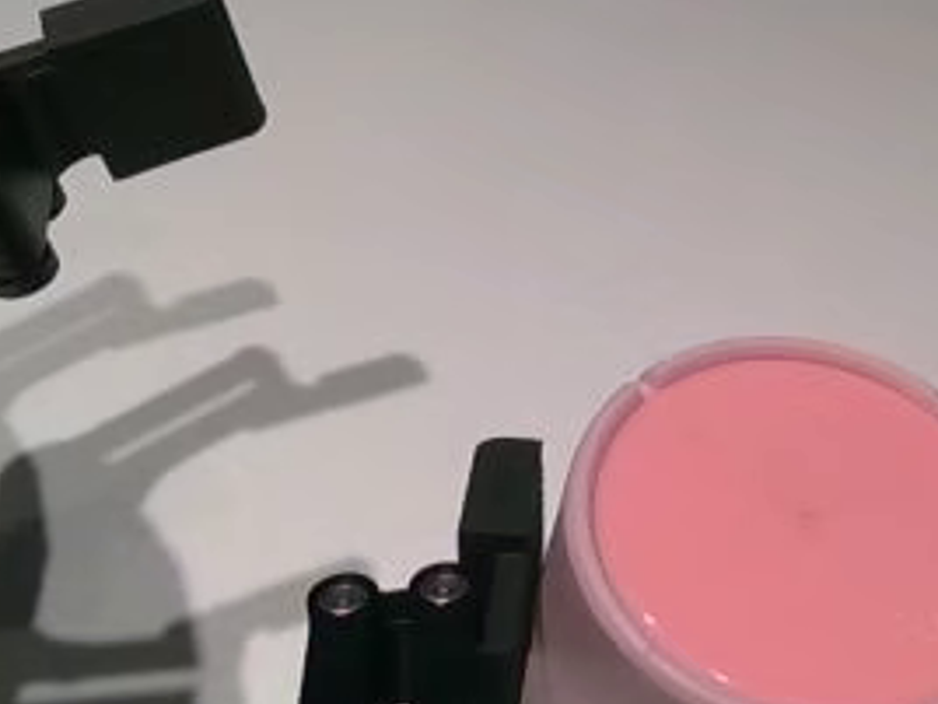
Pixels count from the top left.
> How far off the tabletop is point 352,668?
3.4 inches
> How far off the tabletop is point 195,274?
0.0 inches
